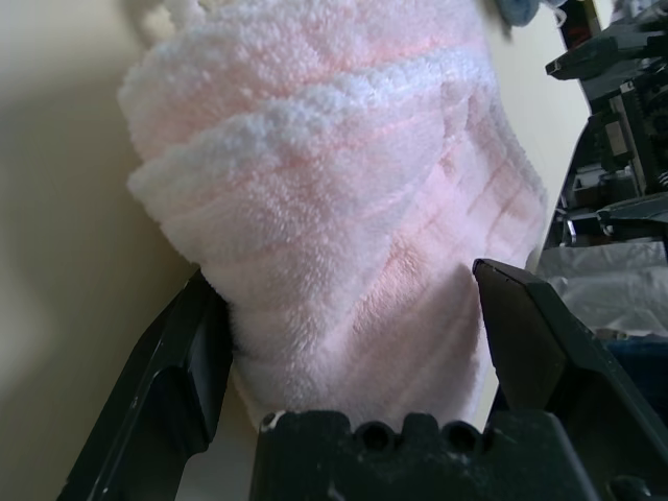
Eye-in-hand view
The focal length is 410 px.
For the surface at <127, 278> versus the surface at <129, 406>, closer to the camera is the surface at <129, 406>.
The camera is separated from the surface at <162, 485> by 7.6 centimeters.
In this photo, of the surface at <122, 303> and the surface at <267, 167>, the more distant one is the surface at <122, 303>.
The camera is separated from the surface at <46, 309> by 8.9 centimeters.
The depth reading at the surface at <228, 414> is 11.6 centimeters.
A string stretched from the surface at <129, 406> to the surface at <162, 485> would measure 1.8 centimeters.
